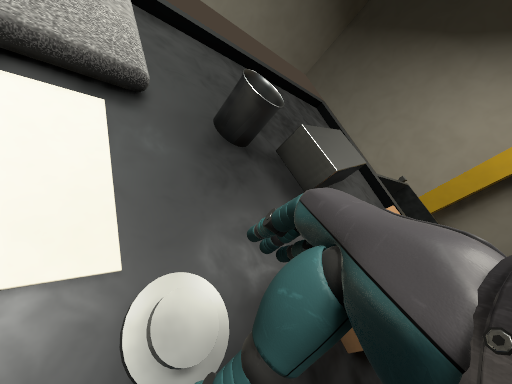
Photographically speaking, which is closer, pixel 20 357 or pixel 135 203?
pixel 20 357

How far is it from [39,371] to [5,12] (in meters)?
0.353

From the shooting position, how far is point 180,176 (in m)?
0.327

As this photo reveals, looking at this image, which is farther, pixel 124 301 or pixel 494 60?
pixel 494 60

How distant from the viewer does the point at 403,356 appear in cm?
5.0

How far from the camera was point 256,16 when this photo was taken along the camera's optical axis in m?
4.674

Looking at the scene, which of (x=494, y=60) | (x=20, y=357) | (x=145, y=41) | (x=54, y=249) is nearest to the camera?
(x=20, y=357)

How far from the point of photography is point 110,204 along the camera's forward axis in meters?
0.242

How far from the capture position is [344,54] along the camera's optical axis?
5574mm

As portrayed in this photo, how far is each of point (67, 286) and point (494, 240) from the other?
17.018 ft

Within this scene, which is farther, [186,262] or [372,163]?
[372,163]

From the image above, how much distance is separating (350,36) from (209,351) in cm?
690.5

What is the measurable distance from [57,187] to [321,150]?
43.1 centimetres

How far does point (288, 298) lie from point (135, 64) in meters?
0.394

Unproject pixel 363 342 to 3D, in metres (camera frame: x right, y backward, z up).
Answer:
(0.029, -0.062, -0.040)

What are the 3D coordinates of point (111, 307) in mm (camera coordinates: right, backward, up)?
(-122, -196, -98)

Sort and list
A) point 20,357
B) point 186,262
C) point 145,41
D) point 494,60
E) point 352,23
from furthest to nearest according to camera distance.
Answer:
1. point 352,23
2. point 494,60
3. point 145,41
4. point 186,262
5. point 20,357

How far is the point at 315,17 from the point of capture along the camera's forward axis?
5120mm

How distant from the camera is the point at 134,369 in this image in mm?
177

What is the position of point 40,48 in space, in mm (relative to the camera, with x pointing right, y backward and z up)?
(-253, -273, 169)

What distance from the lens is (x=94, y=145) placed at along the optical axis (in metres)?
0.269

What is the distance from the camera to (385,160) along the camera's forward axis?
15.702 feet

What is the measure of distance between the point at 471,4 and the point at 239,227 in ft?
20.019
